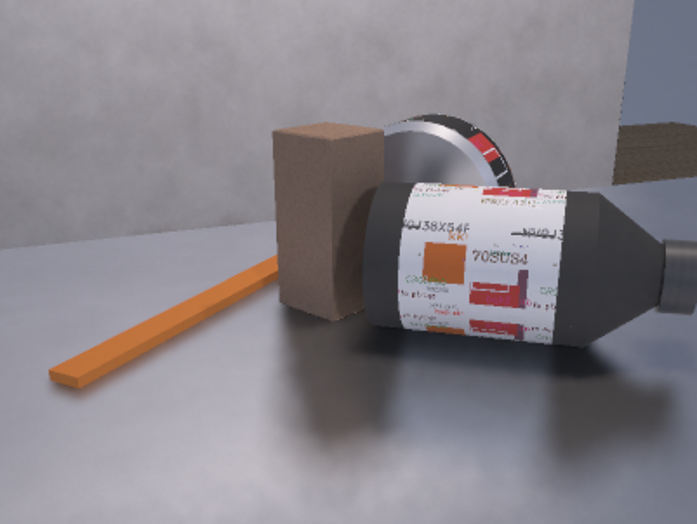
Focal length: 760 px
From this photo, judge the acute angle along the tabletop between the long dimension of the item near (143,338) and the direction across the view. 63 deg.
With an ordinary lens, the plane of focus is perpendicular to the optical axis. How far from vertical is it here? 18 deg.
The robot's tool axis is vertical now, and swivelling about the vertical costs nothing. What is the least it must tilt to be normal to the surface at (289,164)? 90 deg.
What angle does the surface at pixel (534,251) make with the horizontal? 62 deg.
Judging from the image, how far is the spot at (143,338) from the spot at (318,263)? 8.4 cm.
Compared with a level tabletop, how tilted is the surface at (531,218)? 37 deg.
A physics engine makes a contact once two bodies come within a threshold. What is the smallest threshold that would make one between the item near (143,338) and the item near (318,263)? 2.1 cm.
